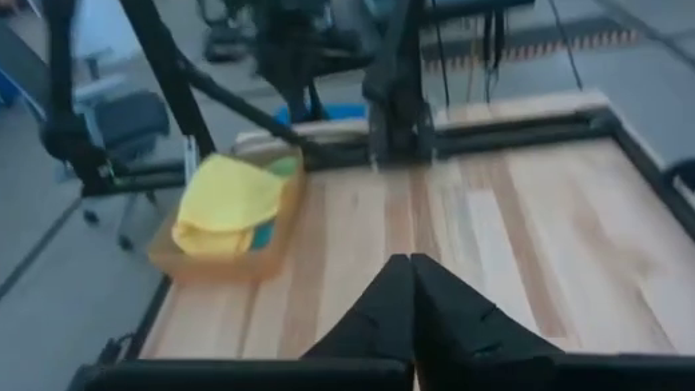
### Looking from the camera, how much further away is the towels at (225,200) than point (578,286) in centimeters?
12.2

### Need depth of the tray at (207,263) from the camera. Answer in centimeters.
61.2

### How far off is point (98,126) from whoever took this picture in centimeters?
200.3

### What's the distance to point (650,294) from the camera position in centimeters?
49.3

